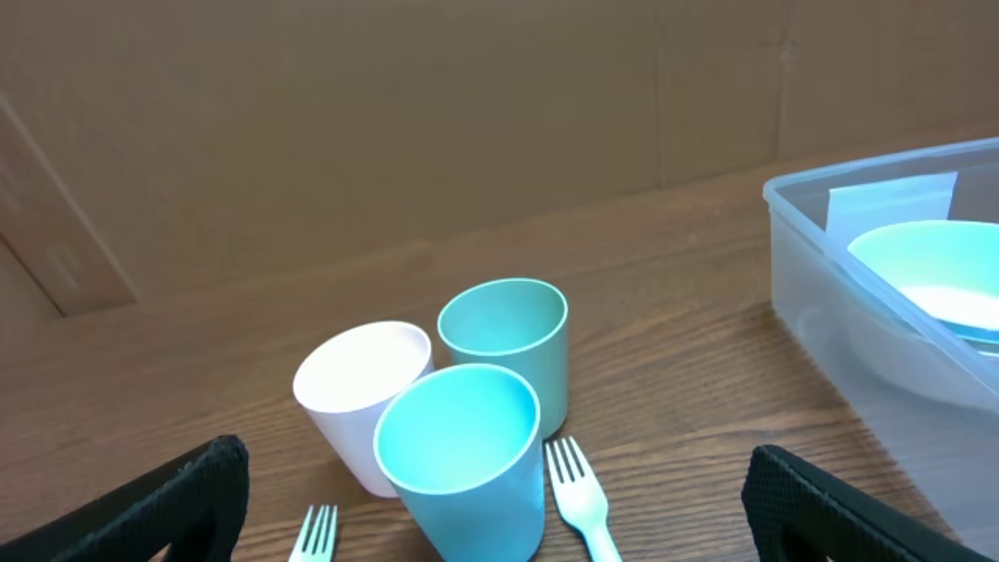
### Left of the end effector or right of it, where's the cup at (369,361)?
left

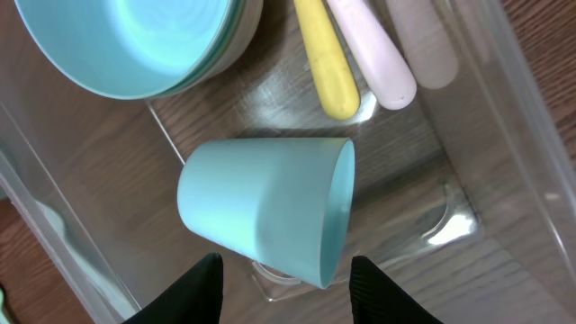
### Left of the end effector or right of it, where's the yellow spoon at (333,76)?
right

